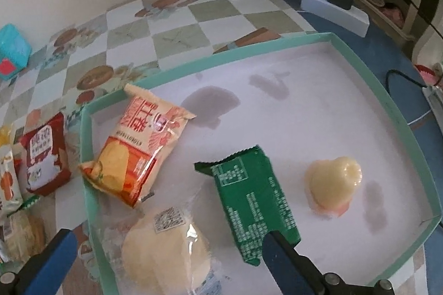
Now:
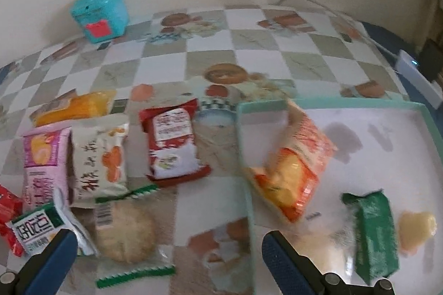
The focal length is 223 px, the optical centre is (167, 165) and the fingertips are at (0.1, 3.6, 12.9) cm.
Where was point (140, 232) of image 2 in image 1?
[25, 235]
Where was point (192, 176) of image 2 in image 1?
[55, 182]
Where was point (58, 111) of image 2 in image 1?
out of view
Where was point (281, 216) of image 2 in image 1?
[122, 202]
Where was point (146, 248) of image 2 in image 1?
[30, 248]
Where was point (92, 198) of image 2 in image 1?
[3, 216]
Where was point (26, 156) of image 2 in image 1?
out of view
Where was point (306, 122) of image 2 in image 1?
[135, 102]
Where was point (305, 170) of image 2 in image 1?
[132, 152]
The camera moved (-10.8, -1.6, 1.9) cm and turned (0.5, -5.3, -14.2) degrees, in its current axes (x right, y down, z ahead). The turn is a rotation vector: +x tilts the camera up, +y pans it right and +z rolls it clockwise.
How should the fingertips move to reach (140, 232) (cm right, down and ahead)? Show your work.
Match in image 1: (25, 235)
Lens distortion: too large to triangulate
Depth ≈ 16.3 cm
Right of the camera ≈ -2.1 cm
Down from the camera ≈ 5.0 cm
Offset = (right, down, depth) - fingertips = (-2.1, 5.0, 16.3) - (0.1, 3.6, 12.9) = (-2.2, 1.4, 3.4) cm
Between the fingers? no
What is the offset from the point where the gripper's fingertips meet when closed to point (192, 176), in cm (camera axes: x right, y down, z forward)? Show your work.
Match in image 1: (55, 182)
Lens distortion: too large to triangulate
Depth ≈ 18.3 cm
Right of the camera = (x - centre x) * depth / focal length = (192 - 167) * 18.3 / 223 = 2.1 cm
Down from the camera = (y - centre y) * depth / focal length = (176 - 165) * 18.3 / 223 = 0.9 cm
Offset = (right, down, depth) - fingertips = (2.1, 0.9, 18.3) - (0.1, 3.6, 12.9) = (2.0, -2.7, 5.4) cm
Between the fingers? no
